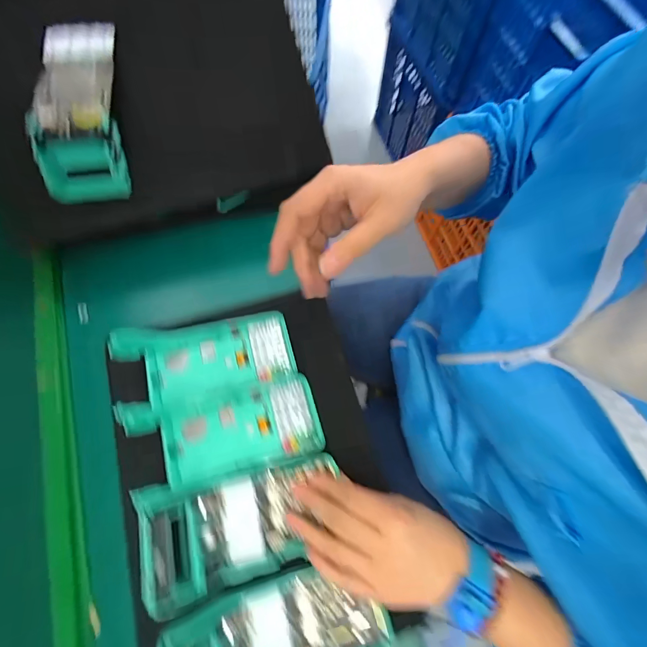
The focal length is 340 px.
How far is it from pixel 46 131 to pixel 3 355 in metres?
0.31

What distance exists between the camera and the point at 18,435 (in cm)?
45.4

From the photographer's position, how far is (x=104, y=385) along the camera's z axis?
41.6 cm

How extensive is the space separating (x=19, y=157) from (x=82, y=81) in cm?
11.2

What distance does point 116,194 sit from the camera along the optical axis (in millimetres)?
345

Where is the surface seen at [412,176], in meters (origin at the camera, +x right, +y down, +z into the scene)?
(0.074, -0.122, 0.286)

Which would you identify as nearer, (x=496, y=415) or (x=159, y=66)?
(x=496, y=415)

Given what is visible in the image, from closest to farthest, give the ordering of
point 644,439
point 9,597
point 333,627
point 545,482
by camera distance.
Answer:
1. point 644,439
2. point 545,482
3. point 333,627
4. point 9,597

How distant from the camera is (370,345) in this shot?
0.60 metres

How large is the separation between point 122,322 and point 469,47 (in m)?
1.01

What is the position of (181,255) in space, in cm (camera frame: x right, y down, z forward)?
(-18.0, -8.6, 43.8)

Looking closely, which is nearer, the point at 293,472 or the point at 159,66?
the point at 293,472

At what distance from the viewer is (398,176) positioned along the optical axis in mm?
277

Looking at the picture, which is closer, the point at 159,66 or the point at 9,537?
the point at 9,537

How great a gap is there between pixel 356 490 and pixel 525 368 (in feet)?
0.58

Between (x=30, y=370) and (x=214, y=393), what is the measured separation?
0.30 meters

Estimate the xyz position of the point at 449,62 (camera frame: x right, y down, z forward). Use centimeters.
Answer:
(33.6, -69.4, 91.8)

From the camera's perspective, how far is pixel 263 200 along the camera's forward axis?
396 mm

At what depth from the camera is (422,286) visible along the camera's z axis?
603 mm

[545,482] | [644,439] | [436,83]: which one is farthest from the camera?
[436,83]

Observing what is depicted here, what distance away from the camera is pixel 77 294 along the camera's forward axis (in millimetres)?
393

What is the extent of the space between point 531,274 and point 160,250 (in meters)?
0.40

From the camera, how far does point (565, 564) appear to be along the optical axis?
0.25 meters
